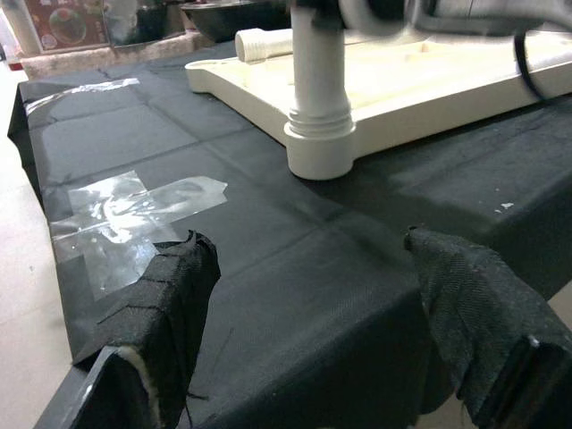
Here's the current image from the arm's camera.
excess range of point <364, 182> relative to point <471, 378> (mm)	169
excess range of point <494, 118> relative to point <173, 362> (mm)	244
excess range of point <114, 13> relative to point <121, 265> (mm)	815
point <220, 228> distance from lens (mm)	211
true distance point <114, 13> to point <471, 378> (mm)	1221
